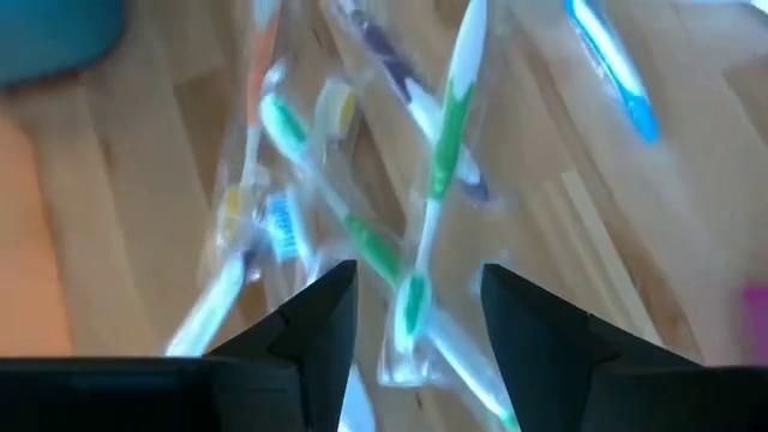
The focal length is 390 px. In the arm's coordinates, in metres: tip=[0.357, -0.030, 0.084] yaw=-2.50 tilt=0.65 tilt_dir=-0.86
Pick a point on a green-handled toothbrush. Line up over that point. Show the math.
Green-handled toothbrush: pixel (414, 293)
Going straight down, the gripper lands at: (418, 302)
Gap right in the picture ≈ -0.002 m
Gap up in the picture ≈ 0.003 m
Picture right, in the arm's axes = (cos(yaw), sin(yaw)) = (cos(-2.50), sin(-2.50)) = (-0.801, -0.598)
Picture up, in the arm's axes = (-sin(yaw), cos(yaw)) = (0.598, -0.801)
Move = gap right × picture right + gap up × picture up = -0.002 × (-0.801, -0.598) + 0.003 × (0.598, -0.801) = (0.003, -0.001) m
Goal = tip + move = (0.357, -0.030) + (0.003, -0.001) = (0.360, -0.031) m
Length of the move = √(0.003² + (-0.001)²) = 0.003 m
Lined up to begin with (within 0.02 m)? 0.003 < 0.02, so yes
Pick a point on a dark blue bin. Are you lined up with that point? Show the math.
Dark blue bin: pixel (60, 34)
Going straight down, the gripper lands at: (418, 302)
Gap right in the picture ≈ -0.159 m
Gap up in the picture ≈ 0.118 m
Picture right, in the arm's axes = (cos(yaw), sin(yaw)) = (cos(-2.50), sin(-2.50)) = (-0.801, -0.598)
Picture up, in the arm's axes = (-sin(yaw), cos(yaw)) = (0.598, -0.801)
Move = gap right × picture right + gap up × picture up = -0.159 × (-0.801, -0.598) + 0.118 × (0.598, -0.801) = (0.198, 0.001) m
Goal = tip + move = (0.357, -0.030) + (0.198, 0.001) = (0.555, -0.029) m
Length of the move = √(0.198² + 0.001²) = 0.198 m
Lined up (within 0.02 m)? 0.198 ≥ 0.02, so no
